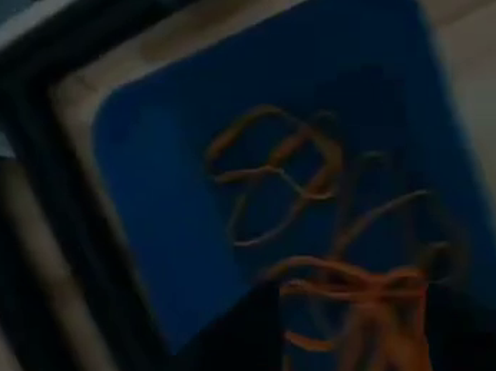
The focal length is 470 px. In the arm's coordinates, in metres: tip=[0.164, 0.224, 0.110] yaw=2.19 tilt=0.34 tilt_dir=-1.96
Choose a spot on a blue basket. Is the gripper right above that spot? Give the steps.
Blue basket: at (389, 102)
Where the gripper would land: (384, 254)
Error right in the image ~ 0.002 m
Error up in the image ~ 0.070 m
Image right, in the arm's axes = (cos(yaw), sin(yaw)) = (cos(2.19), sin(2.19)) = (-0.580, 0.814)
Image up, in the arm's axes = (-sin(yaw), cos(yaw)) = (-0.814, -0.580)
Move = error right * image right + error up * image up = 0.002 * (-0.580, 0.814) + 0.070 * (-0.814, -0.580) = (-0.058, -0.039) m
Target = tip + move = (0.164, 0.224) + (-0.058, -0.039) = (0.106, 0.185) m
Distance to move = sqrt((-0.058)**2 + (-0.039)**2) = 0.070 m
Lined up (within 0.02 m)? 0.070 >= 0.02, so no
